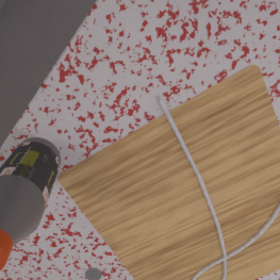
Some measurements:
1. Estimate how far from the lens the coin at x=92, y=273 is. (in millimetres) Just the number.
365
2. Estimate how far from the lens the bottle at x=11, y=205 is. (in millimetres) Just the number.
177
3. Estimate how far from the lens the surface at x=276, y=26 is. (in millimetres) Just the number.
289
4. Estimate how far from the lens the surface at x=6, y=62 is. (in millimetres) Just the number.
828
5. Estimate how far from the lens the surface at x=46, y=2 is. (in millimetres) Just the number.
796
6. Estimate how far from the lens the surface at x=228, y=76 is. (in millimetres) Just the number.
299
